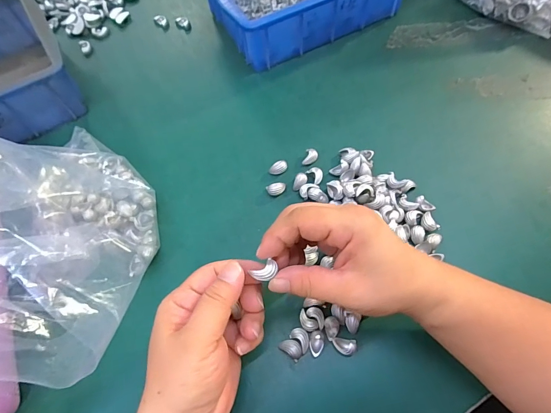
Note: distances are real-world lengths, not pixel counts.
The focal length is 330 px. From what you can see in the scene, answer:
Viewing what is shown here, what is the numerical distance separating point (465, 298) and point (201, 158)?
28.2 centimetres

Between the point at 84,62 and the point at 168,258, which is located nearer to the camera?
the point at 168,258

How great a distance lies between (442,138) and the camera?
1.192 ft

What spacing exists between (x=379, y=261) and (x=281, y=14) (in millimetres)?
307

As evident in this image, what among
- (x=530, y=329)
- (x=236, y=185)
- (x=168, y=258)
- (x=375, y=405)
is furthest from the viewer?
(x=236, y=185)

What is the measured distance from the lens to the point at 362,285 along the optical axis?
0.672 ft

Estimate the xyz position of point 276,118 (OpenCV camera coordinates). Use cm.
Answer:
(0.1, -10.3, 39.3)

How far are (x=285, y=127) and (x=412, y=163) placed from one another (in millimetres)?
145

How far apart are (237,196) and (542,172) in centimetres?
31.3

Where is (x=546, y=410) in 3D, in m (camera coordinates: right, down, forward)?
(0.180, 0.136, 0.219)

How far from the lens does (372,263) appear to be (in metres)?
0.204

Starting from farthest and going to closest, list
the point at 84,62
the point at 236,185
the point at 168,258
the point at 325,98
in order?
the point at 84,62 → the point at 325,98 → the point at 236,185 → the point at 168,258

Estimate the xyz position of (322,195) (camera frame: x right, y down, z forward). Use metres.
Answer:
(0.047, -0.011, 0.332)

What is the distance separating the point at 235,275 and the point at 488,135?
317 mm

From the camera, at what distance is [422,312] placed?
0.725ft

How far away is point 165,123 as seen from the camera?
402mm

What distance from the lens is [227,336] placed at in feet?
0.782

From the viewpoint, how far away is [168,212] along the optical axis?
0.342 meters

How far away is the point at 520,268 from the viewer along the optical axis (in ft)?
0.968

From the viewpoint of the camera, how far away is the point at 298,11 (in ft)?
1.255

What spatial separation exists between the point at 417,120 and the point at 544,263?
0.618ft

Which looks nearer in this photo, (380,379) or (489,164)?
(380,379)

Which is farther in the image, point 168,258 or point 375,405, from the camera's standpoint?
point 168,258
